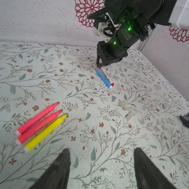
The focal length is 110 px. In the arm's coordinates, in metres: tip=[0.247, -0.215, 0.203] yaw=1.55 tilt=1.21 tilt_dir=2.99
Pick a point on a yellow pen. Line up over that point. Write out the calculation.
Yellow pen: at (46, 131)
Going straight down, the gripper lands at: (73, 178)
Error right in the picture: about -0.082 m
Error up in the picture: about 0.087 m
Picture right, in the arm's axes = (cos(yaw), sin(yaw)) = (cos(1.55), sin(1.55)) = (0.021, 1.000)
Picture up, in the arm's axes = (-sin(yaw), cos(yaw)) = (-1.000, 0.021)
Move = error right * picture right + error up * picture up = -0.082 * (0.021, 1.000) + 0.087 * (-1.000, 0.021) = (-0.089, -0.080) m
Goal = tip + move = (0.247, -0.215) + (-0.089, -0.080) = (0.158, -0.295) m
Distance to move = sqrt((-0.089)^2 + (-0.080)^2) = 0.120 m
Lined up before the move (within 0.02 m)? 0.120 >= 0.02, so no
